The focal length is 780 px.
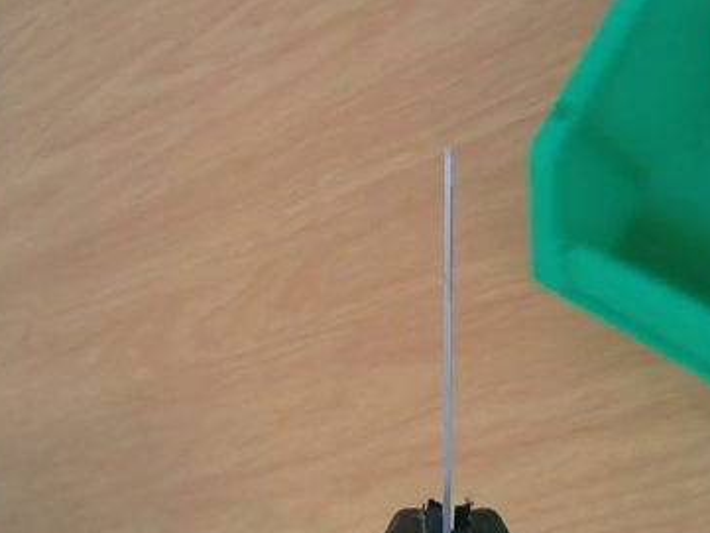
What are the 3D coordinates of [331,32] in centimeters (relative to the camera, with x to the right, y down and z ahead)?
(-1.2, -12.8, 43.0)

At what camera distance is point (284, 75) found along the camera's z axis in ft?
1.46

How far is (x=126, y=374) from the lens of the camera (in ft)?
1.55

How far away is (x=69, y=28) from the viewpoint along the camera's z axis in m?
0.59

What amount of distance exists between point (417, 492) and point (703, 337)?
152 millimetres

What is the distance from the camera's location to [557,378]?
12.27 inches

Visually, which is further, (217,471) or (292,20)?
(292,20)

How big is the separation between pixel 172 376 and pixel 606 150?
28.3 cm

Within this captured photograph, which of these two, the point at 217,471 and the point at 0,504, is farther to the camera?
the point at 0,504

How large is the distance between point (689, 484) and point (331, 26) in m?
0.30

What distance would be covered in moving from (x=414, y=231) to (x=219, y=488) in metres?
0.17

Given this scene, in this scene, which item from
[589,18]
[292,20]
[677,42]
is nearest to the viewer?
[677,42]

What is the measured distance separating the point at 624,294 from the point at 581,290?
1.9 cm

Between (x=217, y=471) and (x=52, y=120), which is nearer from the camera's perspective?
(x=217, y=471)

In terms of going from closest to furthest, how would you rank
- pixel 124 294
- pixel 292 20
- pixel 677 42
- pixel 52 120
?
1. pixel 677 42
2. pixel 292 20
3. pixel 124 294
4. pixel 52 120

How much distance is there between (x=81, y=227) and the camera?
53.0 centimetres

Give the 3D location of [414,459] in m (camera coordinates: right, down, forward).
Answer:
(0.027, 0.086, 0.345)

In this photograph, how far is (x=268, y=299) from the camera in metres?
0.42

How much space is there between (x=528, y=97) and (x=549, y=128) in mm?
102

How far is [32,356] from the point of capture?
0.53 meters

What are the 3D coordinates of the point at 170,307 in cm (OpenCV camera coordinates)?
(-10.6, 2.4, 46.2)

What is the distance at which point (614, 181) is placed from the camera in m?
0.28

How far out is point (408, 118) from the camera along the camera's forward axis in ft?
1.27
